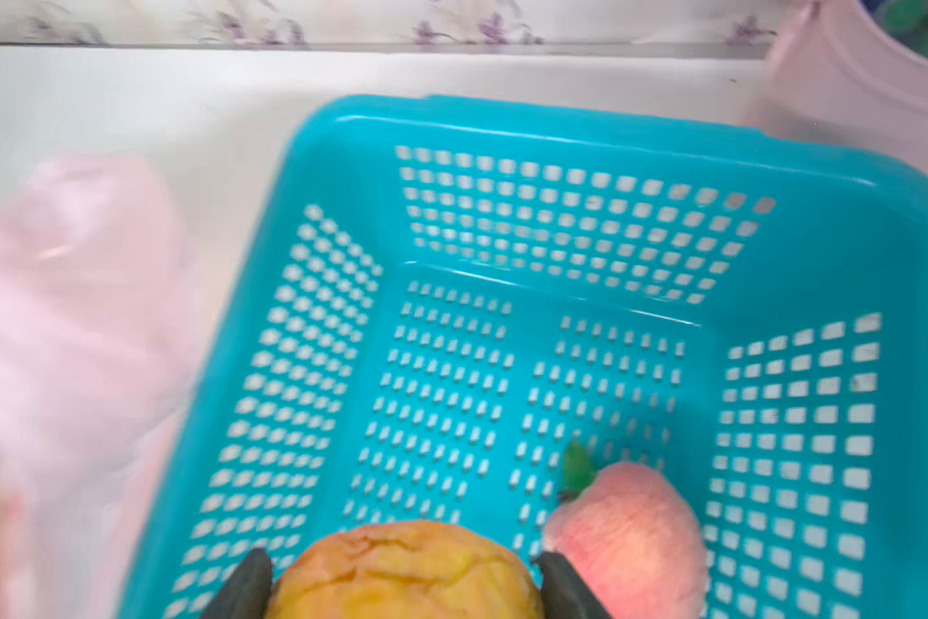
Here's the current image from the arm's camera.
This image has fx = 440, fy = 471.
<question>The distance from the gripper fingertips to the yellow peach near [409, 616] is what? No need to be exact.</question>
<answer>3 cm</answer>
